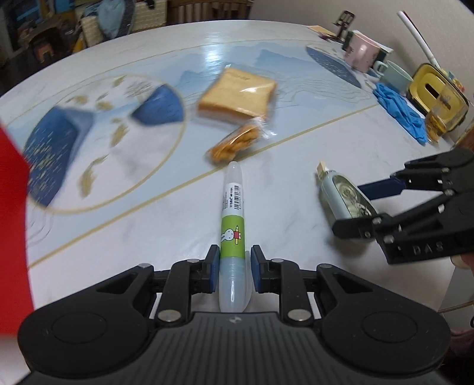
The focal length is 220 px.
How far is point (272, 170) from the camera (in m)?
0.23
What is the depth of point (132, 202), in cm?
19.3
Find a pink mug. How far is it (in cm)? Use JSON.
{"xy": [363, 51], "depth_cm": 38.5}
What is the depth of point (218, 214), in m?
0.20
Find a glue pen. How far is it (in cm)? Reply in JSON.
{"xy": [233, 272], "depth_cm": 14.6}
